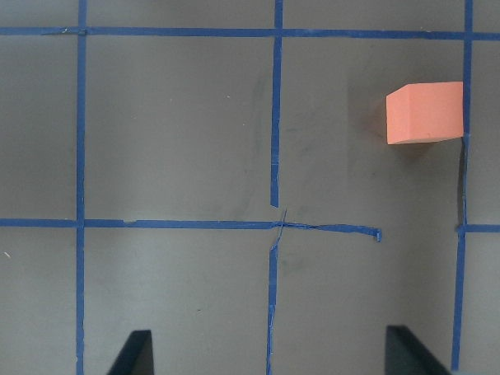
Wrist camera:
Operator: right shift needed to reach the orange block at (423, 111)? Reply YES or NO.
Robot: YES
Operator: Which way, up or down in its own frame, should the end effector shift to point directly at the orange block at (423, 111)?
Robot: up
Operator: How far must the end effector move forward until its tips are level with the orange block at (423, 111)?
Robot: 27.6 centimetres
